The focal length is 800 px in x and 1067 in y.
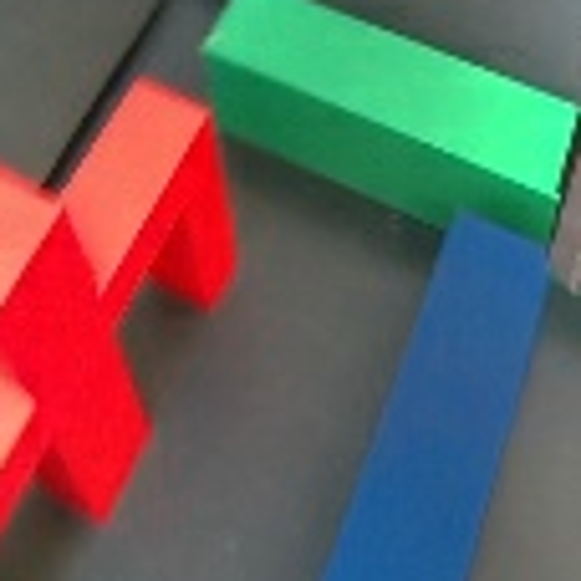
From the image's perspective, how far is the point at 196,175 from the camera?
0.279 meters

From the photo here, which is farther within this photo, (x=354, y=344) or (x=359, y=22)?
(x=359, y=22)

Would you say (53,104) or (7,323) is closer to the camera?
(7,323)

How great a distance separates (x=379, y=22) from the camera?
0.363 meters

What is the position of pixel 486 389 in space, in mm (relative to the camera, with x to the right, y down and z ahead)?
(63, 24, 254)

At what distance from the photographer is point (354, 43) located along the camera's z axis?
326mm

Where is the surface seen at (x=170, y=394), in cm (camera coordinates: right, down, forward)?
(-4.4, 2.9, 30.6)

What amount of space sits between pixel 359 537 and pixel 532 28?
0.626ft

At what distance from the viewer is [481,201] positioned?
0.993 feet

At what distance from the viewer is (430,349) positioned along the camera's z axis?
262mm

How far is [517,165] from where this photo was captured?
0.955ft

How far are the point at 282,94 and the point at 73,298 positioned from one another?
12.4 cm

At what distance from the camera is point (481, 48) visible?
0.346m

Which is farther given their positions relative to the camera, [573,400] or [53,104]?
[53,104]

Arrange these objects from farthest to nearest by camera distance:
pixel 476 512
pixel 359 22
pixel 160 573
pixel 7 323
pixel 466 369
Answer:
pixel 359 22 → pixel 160 573 → pixel 466 369 → pixel 476 512 → pixel 7 323

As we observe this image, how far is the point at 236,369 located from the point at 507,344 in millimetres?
104

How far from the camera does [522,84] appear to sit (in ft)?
1.117

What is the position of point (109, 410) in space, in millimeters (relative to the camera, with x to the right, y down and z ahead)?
(-59, 29, 270)

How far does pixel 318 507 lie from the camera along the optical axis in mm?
282

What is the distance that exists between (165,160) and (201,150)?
0.015 m

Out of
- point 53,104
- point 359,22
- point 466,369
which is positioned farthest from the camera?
point 53,104

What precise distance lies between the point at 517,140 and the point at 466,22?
2.74 inches

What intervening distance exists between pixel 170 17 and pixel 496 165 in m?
0.184
